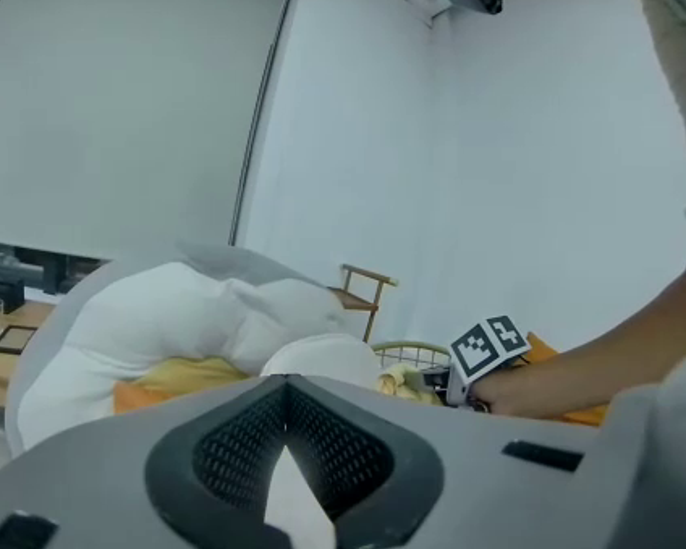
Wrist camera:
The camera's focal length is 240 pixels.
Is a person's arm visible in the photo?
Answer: Yes, a person's arm is visible.
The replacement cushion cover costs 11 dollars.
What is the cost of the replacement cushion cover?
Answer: The replacement cushion cover costs 11 dollars.
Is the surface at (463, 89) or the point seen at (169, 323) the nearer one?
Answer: The nearer one is the point seen at (169, 323).
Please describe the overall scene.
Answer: The photo shows a room with pale walls, seen from behind a grey gripper with dark, textured jaws. A large, soft white item lies beyond the gripper, with yellow and orange material beside it. On the right, a person's arm reaches in near a device bearing black-and-white markers, and a small wooden frame stands in the background.
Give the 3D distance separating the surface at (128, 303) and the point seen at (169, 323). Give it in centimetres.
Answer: About 7.7 centimeters, straight-line.
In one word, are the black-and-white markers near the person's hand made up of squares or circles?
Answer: Squares
